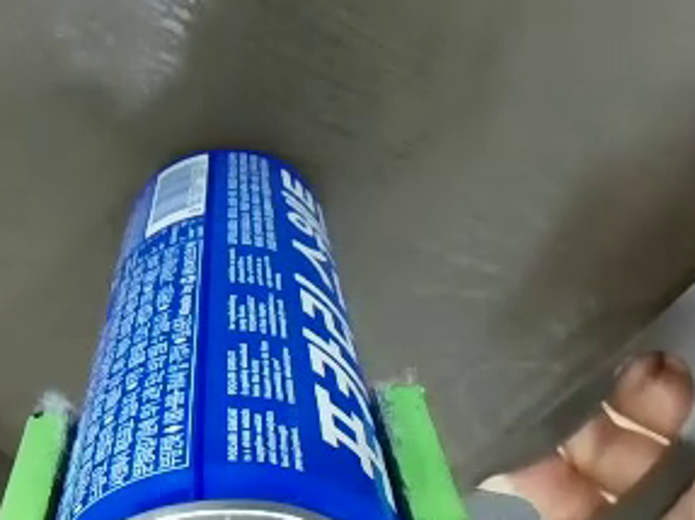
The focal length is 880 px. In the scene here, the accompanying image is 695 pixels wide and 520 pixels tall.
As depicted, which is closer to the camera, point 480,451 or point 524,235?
point 524,235

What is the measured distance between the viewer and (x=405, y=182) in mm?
233

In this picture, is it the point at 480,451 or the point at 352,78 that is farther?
the point at 480,451

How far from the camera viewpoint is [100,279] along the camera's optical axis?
24.5 cm

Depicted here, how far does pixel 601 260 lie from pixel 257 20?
0.390ft

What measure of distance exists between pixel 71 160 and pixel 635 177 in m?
0.154

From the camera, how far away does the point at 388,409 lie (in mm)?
136

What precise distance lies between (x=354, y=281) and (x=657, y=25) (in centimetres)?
10.9

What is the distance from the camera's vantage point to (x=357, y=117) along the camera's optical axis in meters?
0.224

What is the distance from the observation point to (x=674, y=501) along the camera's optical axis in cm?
24.3

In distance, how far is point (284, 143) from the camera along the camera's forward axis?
0.226 metres

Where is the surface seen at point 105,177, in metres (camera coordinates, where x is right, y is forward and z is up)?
(-0.064, 0.228, 0.022)

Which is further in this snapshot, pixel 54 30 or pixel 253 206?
pixel 54 30

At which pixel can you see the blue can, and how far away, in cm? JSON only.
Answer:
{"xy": [231, 383], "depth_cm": 11.9}

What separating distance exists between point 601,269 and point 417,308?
5.5cm

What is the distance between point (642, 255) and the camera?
249 mm

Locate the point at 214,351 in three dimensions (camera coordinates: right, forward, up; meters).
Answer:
(-0.019, 0.126, -0.013)

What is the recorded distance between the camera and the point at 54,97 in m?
0.216
